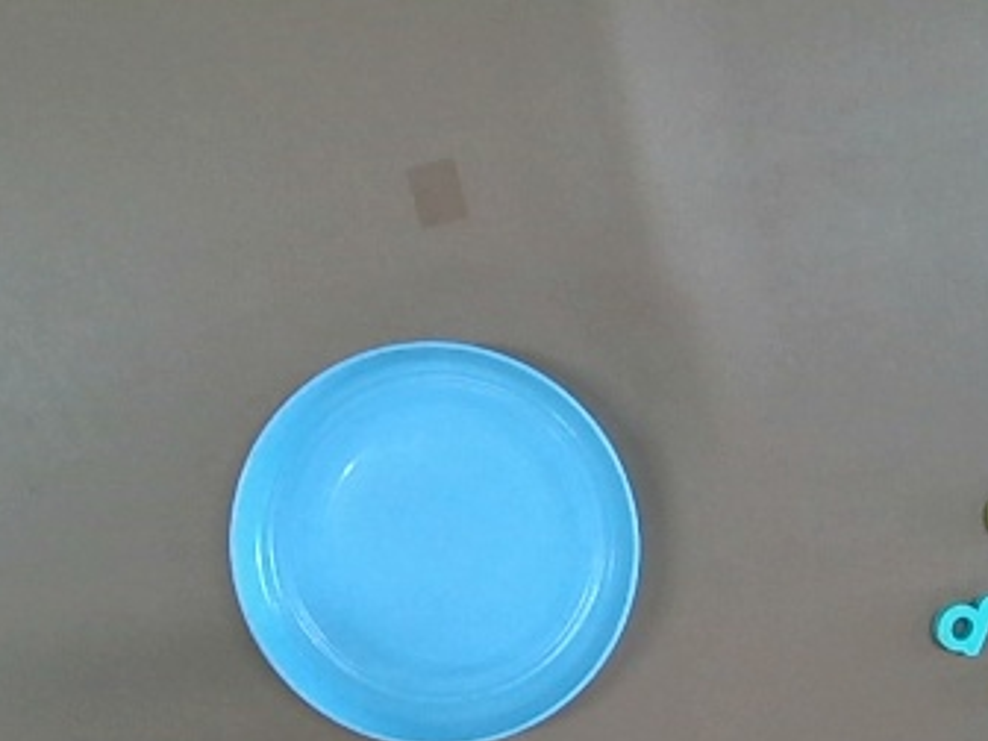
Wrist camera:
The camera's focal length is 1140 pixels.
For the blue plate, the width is 19.8 cm.
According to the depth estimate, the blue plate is 56.8 cm from the camera.
